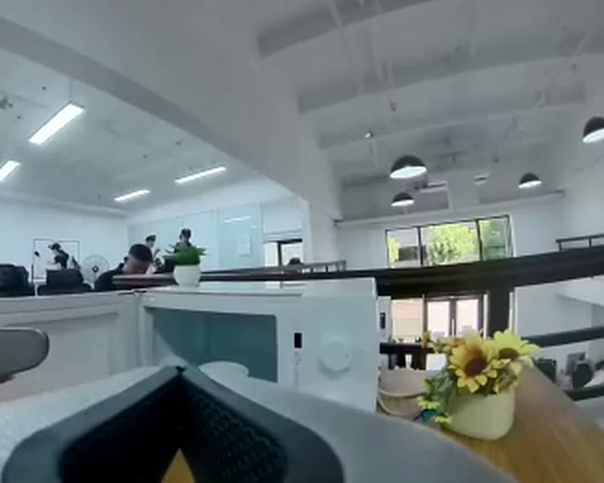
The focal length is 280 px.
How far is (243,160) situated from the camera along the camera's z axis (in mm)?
2810

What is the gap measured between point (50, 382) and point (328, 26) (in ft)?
12.421

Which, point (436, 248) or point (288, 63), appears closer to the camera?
point (288, 63)

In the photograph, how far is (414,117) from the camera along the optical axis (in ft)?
15.691

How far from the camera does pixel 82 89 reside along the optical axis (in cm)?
252.9

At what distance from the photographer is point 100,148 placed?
12.804 ft

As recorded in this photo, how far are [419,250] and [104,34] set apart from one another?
6.164m

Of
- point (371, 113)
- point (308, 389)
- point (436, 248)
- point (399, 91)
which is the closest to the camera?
point (308, 389)

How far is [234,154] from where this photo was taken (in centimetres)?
265.4

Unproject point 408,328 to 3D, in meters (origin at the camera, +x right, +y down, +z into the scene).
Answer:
(2.089, 1.622, 5.538)

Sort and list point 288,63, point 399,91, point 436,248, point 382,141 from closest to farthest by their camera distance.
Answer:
1. point 288,63
2. point 399,91
3. point 382,141
4. point 436,248

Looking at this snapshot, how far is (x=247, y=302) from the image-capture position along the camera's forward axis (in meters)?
0.432

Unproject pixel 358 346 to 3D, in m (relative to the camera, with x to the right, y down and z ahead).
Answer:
(0.074, 0.128, 0.354)

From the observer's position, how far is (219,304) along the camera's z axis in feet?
1.456

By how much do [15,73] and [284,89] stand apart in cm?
362.0

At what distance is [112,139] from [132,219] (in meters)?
1.891

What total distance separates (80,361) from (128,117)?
4.288 m

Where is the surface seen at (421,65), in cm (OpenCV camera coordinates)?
(187.8, -244.1, 384.1)

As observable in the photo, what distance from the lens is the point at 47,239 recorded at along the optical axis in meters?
4.006

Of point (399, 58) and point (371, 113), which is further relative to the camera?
point (371, 113)

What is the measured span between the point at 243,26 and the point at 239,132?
1.413 m

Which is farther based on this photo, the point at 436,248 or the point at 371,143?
the point at 436,248

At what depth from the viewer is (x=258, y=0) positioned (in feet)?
7.817
